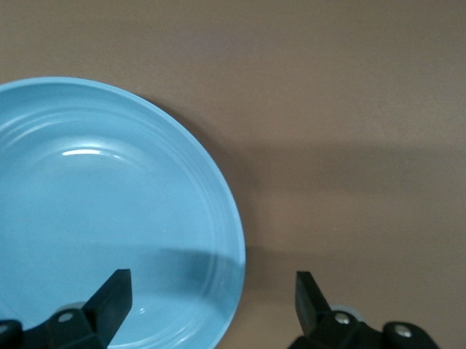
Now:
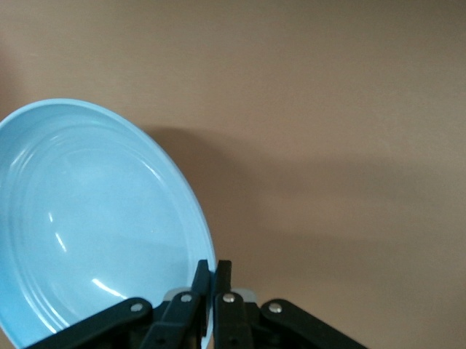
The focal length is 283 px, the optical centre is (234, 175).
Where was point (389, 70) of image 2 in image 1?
[377, 20]
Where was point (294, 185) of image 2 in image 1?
[252, 192]
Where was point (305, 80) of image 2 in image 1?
[256, 41]
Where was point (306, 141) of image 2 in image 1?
[265, 129]
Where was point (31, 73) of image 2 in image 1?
out of view
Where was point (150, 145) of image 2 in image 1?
moved
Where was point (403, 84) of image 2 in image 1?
[397, 40]
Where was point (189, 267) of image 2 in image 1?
moved
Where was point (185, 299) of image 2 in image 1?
on the gripper
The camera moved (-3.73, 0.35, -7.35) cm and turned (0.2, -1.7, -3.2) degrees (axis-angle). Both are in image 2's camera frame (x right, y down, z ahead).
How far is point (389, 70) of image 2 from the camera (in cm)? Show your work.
Match in image 1: (377, 20)
Lens distortion: small
Without the rotation = (377, 20) rotated by (-0.2, 1.7, 3.2) degrees = (396, 27)
Shift in y = 27 − 70 = -43 px
Pixels from centre = 27 − 175 = -148 px
Depth = (focal length × move down − pixels from centre × move ahead) ÷ shift = (283 × 0.35 − (-148) × (-7.35)) ÷ (-43) = (99.05 − 1087.8) ÷ (-43) = -988.75 ÷ (-43) = 23.0 cm
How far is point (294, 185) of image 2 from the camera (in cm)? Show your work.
Match in image 1: (252, 192)
Lens distortion: small
Without the rotation = (252, 192) rotated by (-0.2, 1.7, 3.2) degrees = (259, 194)
Shift in x = 259 − 294 = -35 px
Pixels from centre = 259 − 234 = 25 px
Depth = (focal length × move right − pixels from centre × move ahead) ÷ shift = (283 × (-3.73) − 25 × (-7.35)) ÷ (-35) = (-1055.59 − (-183.75)) ÷ (-35) = -871.84 ÷ (-35) = 24.9 cm
